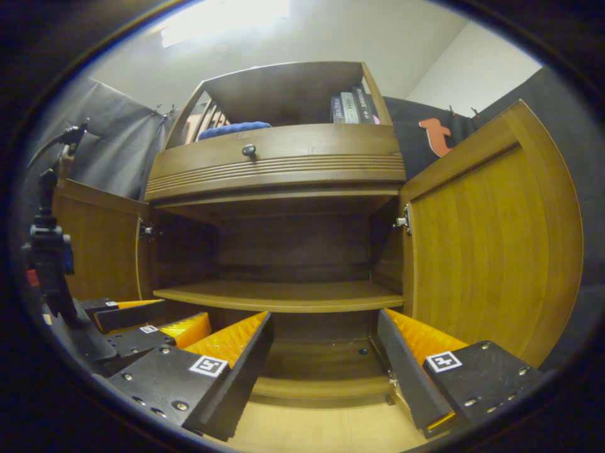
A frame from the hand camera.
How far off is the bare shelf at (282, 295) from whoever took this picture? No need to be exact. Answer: Looking through the camera, the bare shelf at (282, 295) is about 42 cm away.
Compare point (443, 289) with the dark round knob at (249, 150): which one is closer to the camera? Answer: For point (443, 289) versus the dark round knob at (249, 150), closer to the camera is point (443, 289).
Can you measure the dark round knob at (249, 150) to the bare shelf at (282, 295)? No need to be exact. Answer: Measured point to point, the dark round knob at (249, 150) and the bare shelf at (282, 295) are 34 cm apart.
